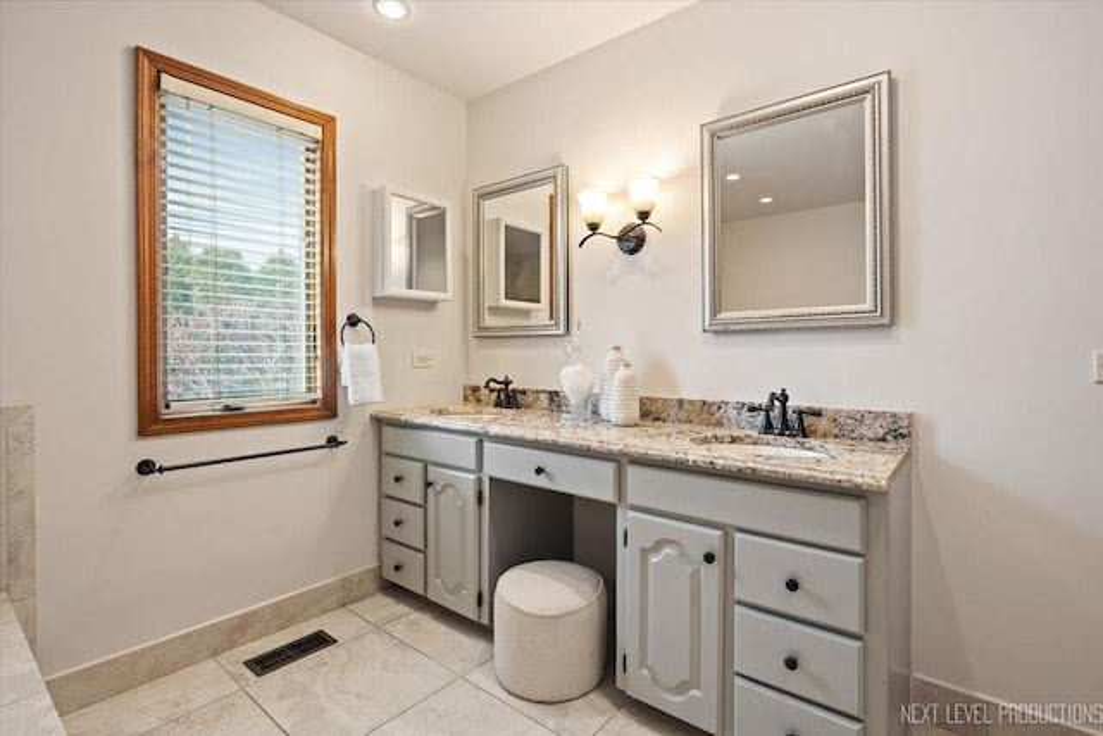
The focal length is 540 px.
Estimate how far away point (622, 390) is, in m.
2.188
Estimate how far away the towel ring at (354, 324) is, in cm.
253.5
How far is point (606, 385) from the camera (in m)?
2.314
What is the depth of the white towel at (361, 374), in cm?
243.2
